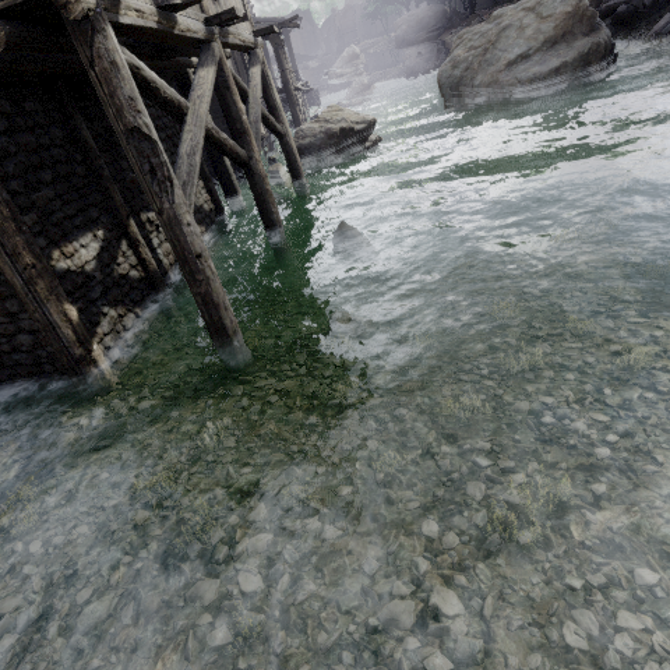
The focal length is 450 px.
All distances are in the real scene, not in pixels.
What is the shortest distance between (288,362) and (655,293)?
16.3 ft

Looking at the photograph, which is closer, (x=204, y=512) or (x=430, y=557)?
(x=430, y=557)

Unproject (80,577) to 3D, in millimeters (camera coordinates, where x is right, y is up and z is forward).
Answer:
(-2405, -2287, 3928)

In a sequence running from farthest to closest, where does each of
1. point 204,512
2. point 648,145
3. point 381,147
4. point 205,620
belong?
point 381,147 → point 648,145 → point 204,512 → point 205,620

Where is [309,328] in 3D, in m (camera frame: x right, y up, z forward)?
(-0.44, 0.08, 7.32)

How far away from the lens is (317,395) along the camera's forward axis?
5.75 m

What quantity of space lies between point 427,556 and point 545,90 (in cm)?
1972

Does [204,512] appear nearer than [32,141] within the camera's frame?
Yes

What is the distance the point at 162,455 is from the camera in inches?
206

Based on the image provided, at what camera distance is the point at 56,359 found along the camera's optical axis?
21.4ft

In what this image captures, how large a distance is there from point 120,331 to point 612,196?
9.50 meters

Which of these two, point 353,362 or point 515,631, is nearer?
point 515,631

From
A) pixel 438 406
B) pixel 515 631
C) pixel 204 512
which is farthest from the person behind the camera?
pixel 438 406

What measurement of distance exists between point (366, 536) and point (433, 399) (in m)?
1.94

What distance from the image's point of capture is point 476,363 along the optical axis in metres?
5.66

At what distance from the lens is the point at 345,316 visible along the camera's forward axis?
22.9 feet

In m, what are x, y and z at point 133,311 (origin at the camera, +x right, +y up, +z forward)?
(-3.68, 0.40, 7.93)

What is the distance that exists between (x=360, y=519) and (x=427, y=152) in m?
15.4

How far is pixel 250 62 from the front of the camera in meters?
12.2

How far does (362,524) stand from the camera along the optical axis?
3.94 m

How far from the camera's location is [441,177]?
44.5 feet

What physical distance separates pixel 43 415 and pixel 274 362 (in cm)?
359

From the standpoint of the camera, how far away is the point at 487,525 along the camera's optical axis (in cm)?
372
